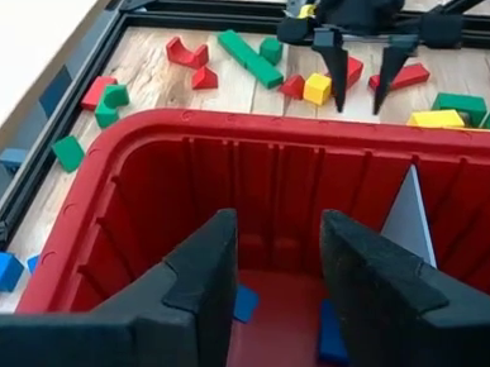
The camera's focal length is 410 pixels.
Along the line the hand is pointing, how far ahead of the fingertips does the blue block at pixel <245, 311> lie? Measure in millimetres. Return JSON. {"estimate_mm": 222}
